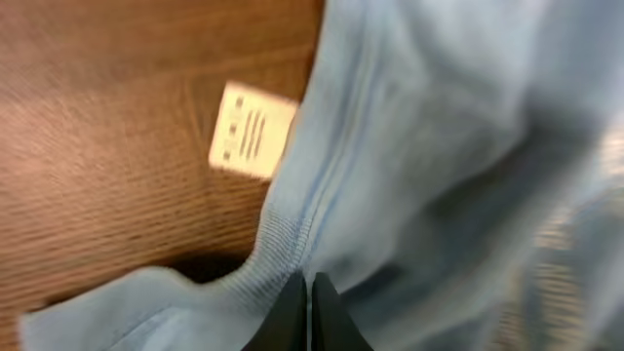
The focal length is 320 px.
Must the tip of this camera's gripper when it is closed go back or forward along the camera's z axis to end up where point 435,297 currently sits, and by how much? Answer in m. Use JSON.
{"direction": "forward", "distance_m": 0.024}

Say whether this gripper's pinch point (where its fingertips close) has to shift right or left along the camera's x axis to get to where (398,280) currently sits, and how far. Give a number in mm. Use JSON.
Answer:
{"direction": "right", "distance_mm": 33}

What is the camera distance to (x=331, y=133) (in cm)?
10.7

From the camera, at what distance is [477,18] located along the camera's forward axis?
111 millimetres

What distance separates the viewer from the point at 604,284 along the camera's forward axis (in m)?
0.128

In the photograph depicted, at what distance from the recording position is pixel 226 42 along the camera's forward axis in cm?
9.8

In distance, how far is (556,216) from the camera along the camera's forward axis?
0.123m

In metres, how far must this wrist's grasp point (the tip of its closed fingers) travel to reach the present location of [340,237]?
0.023

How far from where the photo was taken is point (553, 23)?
118mm

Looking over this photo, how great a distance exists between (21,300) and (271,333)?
8.9cm

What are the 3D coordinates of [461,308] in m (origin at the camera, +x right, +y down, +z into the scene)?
(0.057, 0.051, 0.121)

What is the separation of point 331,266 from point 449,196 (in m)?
0.052

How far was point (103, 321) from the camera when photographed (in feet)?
0.324

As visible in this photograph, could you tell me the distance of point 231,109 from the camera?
10.1 cm

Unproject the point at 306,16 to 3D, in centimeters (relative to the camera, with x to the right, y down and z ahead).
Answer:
(-0.2, -5.2, 10.2)

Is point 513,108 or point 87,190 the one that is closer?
point 87,190

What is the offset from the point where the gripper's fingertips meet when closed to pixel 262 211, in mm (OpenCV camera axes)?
(-16, -22, 10)

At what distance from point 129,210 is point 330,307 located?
0.071 metres

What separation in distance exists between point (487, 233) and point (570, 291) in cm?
4.7

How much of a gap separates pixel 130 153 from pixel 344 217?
7.2 centimetres

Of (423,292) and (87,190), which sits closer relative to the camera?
(87,190)

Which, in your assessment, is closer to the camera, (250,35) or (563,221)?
(250,35)

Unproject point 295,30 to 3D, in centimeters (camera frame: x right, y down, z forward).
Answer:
(-0.5, -4.7, 10.2)

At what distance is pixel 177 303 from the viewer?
0.336ft

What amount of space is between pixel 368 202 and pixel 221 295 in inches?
2.32
